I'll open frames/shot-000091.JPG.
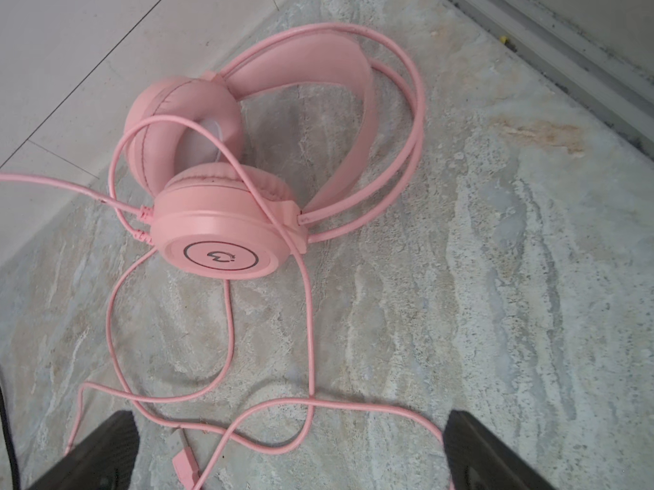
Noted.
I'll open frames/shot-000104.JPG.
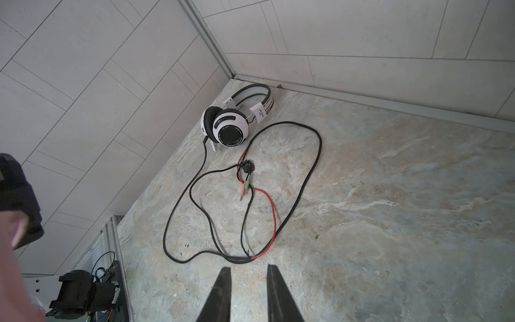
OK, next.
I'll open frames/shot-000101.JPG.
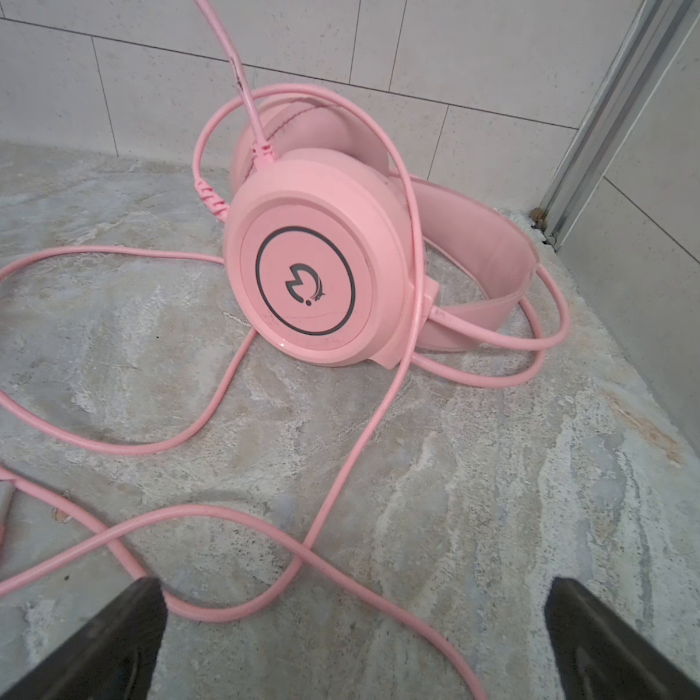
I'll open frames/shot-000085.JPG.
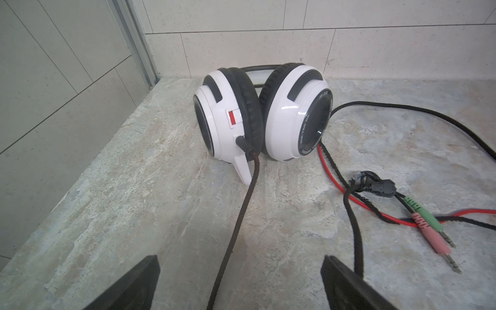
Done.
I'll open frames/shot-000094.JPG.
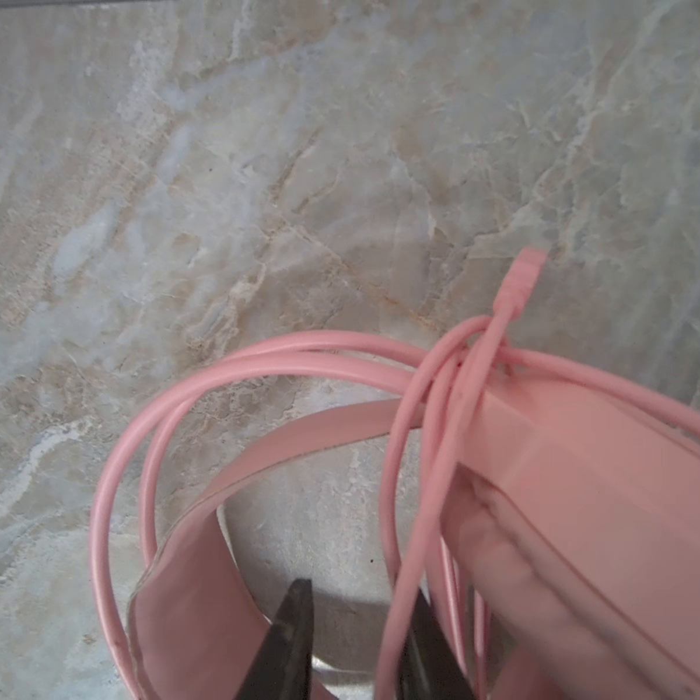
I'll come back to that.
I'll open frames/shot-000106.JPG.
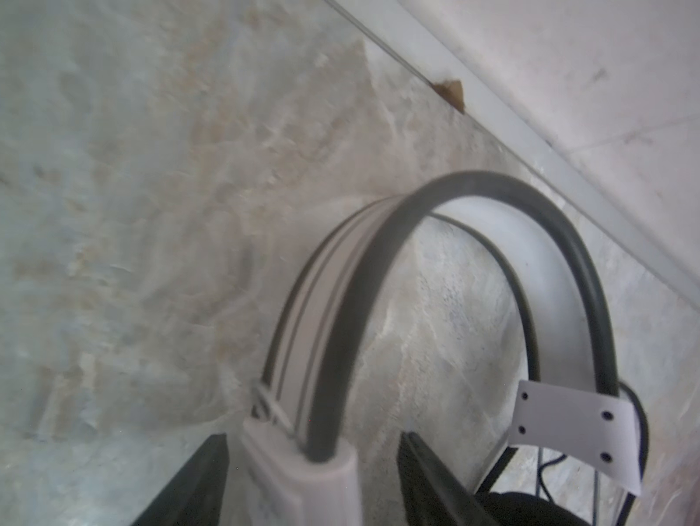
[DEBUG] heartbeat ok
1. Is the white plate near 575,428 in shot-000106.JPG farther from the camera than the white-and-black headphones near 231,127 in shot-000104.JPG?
No.
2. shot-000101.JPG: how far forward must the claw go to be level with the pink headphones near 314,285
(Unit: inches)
~4.9 inches.
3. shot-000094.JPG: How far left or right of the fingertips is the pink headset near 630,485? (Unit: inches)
Right by 2.0 inches.
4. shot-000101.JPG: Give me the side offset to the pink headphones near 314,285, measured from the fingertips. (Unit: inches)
Left by 0.6 inches.
